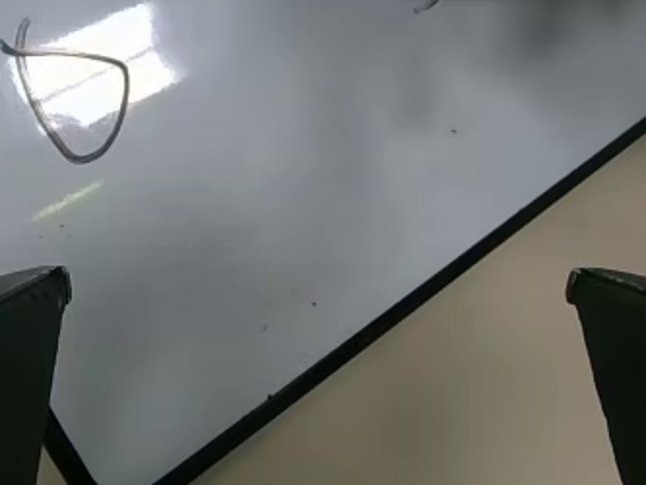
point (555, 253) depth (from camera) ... 0.226 metres.
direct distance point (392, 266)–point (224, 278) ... 0.047 metres.
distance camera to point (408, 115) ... 0.208 metres.
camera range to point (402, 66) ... 0.208 metres.
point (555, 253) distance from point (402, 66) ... 0.070 metres.
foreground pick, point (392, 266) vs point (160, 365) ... Point (160, 365).
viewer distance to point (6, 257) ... 0.156 metres.
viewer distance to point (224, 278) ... 0.179 metres.
